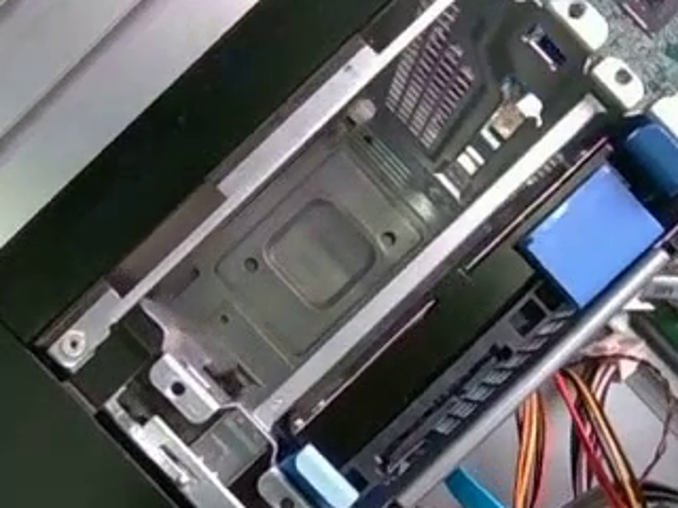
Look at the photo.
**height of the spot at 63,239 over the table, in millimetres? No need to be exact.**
174 millimeters

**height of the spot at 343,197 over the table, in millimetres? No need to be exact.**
0 millimeters

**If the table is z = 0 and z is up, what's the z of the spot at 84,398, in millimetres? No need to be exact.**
170 millimeters

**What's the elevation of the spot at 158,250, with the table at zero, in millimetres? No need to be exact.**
168 millimeters

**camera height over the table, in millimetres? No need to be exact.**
348 millimeters

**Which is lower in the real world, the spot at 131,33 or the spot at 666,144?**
The spot at 131,33

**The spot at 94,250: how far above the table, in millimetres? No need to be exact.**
174 millimeters

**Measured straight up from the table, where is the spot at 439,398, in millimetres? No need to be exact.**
151 millimeters

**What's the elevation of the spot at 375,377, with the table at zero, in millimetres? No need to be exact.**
153 millimeters

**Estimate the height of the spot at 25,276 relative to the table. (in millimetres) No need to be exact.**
174 millimeters

